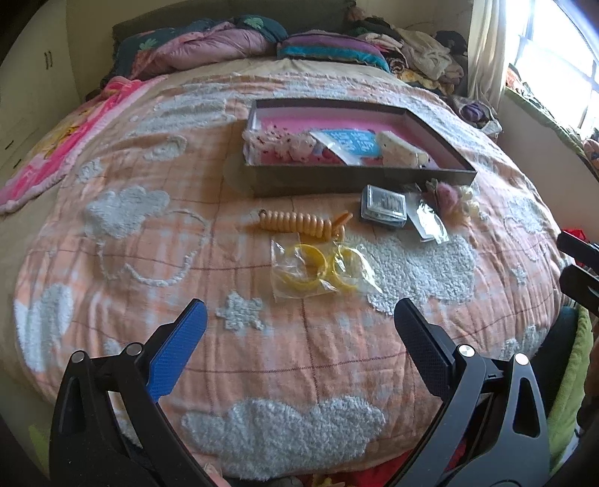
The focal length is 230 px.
Guess how far the orange coil at (300, 221) is from the lens. (in millimeters) -> 195 mm.
Between the tray at (356, 182) and the orange coil at (300, 221), what's the distance? (in millimeters) -> 83 mm.
Tell me the distance from the viewpoint to the quilt at (262, 375). (in millimeters) -> 138 mm.
Say whether pixel (434, 270) sits closer to the lens than the tray at (356, 182) does. Write 1 for yes and 0 for no. -> 1
What's nearer the camera in this picture, pixel (148, 123) or pixel (258, 239)? -> Pixel (258, 239).
Which sits further from the lens, pixel (268, 257) or pixel (398, 361)? -> Pixel (268, 257).
From where this photo was taken, how far away is pixel (385, 159)? (in millimeters) -> 283 mm.
